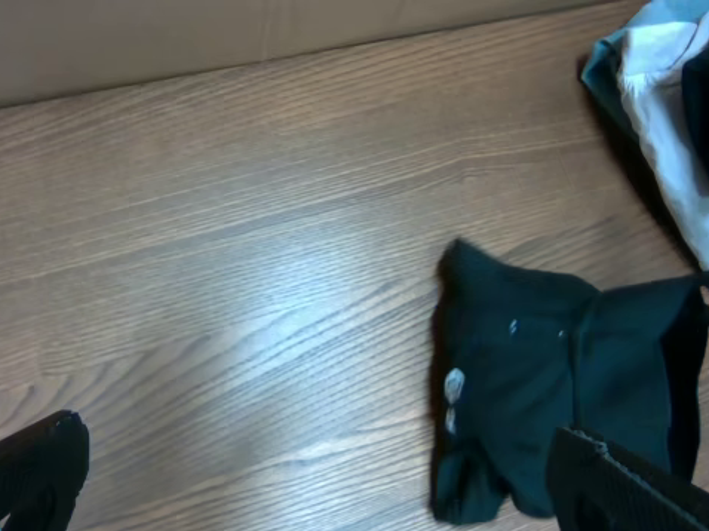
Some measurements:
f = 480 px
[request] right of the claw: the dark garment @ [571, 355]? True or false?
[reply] true
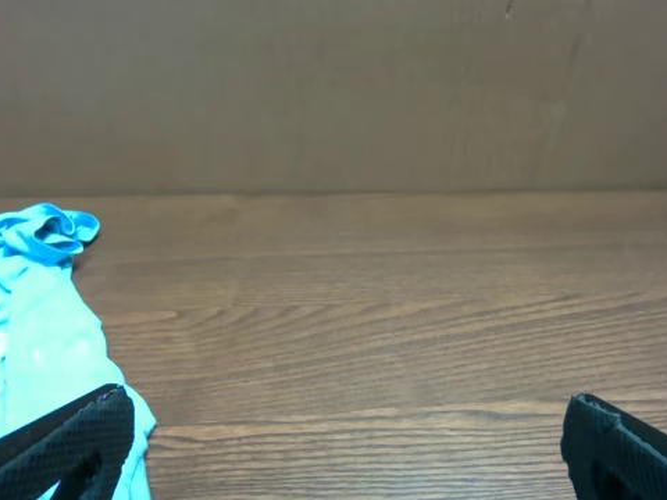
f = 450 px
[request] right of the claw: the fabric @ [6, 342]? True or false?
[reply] false
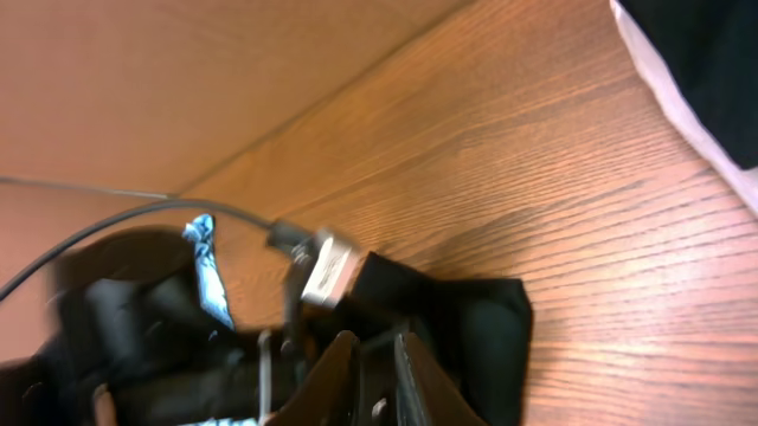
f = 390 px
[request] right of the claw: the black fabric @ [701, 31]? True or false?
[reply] true
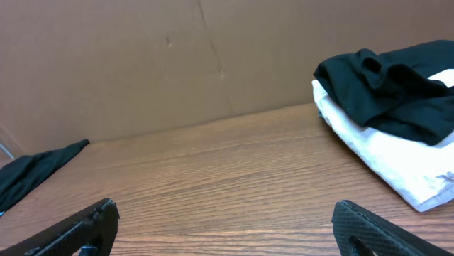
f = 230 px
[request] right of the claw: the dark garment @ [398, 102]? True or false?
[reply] true
